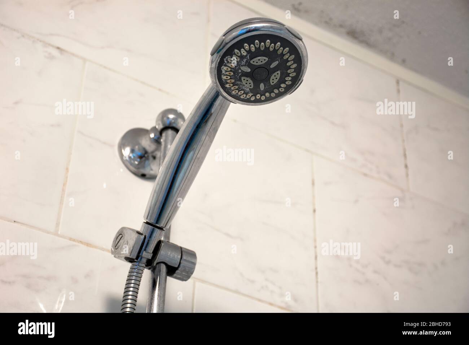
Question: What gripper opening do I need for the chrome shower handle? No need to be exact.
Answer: About 29 millimetres

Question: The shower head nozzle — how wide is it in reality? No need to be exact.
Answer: About 79 millimetres

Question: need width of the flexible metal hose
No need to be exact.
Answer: About 12 millimetres

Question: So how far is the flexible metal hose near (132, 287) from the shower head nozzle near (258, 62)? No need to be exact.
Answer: About 223 millimetres

